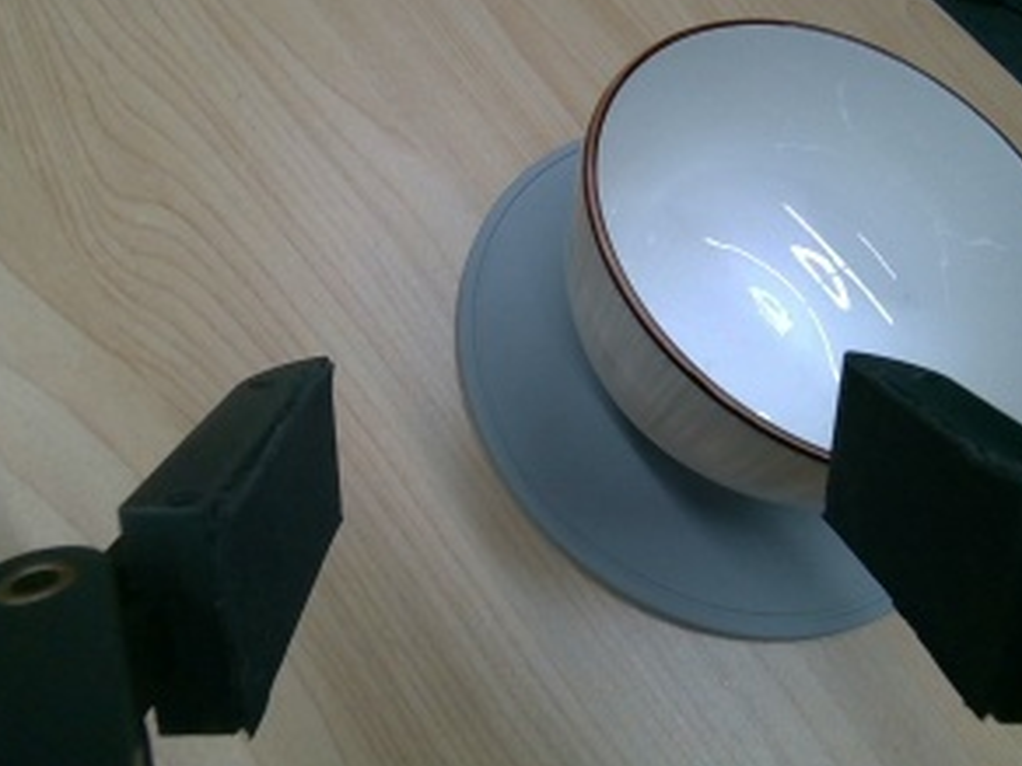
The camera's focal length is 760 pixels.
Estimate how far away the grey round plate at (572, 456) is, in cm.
20.1
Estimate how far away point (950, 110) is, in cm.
17.6
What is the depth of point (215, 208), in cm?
20.6
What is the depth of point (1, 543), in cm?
16.0
